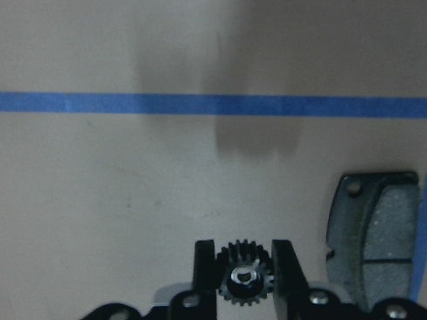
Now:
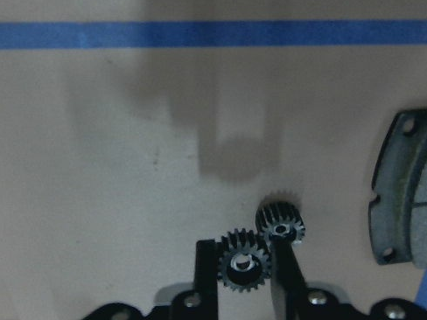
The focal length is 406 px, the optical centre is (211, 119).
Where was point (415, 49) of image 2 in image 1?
[351, 121]
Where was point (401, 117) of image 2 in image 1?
[344, 180]
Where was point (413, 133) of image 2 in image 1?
[358, 195]
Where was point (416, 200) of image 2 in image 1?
[365, 257]
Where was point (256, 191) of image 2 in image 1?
[218, 238]
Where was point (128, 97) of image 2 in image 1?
[104, 151]
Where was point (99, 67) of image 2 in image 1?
[81, 127]
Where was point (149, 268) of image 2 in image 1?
[127, 298]
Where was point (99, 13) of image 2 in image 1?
[80, 86]
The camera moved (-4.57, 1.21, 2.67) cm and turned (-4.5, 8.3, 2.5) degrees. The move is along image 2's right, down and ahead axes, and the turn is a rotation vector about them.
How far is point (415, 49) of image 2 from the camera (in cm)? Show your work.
Same point in image 1: (351, 121)
Lens distortion: small
Without the rotation = (351, 121) rotated by (4.5, -8.3, -2.5) degrees = (288, 85)
Parallax in x = 288 − 415 = -127 px
Pixels from centre = 288 − 211 = 77 px
Depth = (focal length × move right − pixels from centre × move ahead) ÷ parallax = (406 × (-4.57) − 77 × 2.67) ÷ (-127) = (-1855.42 − 205.59) ÷ (-127) = -2061.01 ÷ (-127) = 16.2 cm
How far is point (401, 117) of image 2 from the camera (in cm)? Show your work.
Same point in image 1: (344, 180)
Lens distortion: small
Without the rotation = (344, 180) rotated by (4.5, -8.3, -2.5) degrees = (282, 142)
Parallax in x = 282 − 401 = -119 px
Pixels from centre = 282 − 211 = 71 px
Depth = (focal length × move right − pixels from centre × move ahead) ÷ parallax = (406 × (-4.57) − 71 × 2.67) ÷ (-119) = (-1855.42 − 189.57) ÷ (-119) = -2044.99 ÷ (-119) = 17.2 cm
